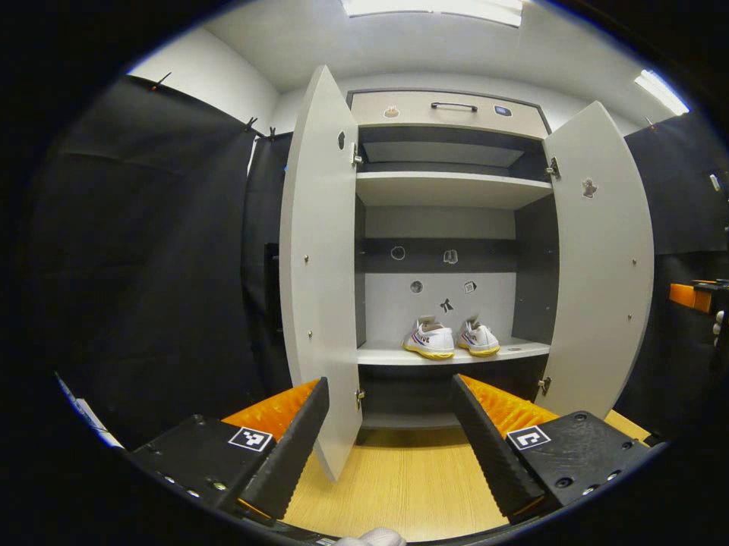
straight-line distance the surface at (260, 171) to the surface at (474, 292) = 106.5 centimeters
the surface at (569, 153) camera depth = 29.6 centimeters
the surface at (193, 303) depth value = 71.8 centimeters
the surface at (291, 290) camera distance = 23.9 centimeters
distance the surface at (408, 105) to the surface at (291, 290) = 53.2 centimeters
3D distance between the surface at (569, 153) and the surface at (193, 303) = 117.8 centimeters
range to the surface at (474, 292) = 69.7 centimeters
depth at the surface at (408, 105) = 43.6 centimeters
